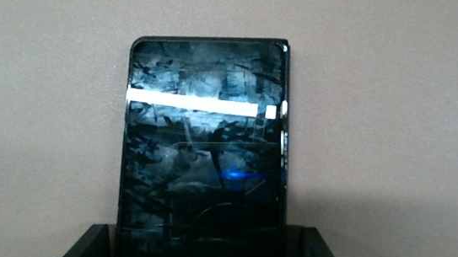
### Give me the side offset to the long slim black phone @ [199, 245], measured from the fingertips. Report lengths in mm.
2 millimetres to the left

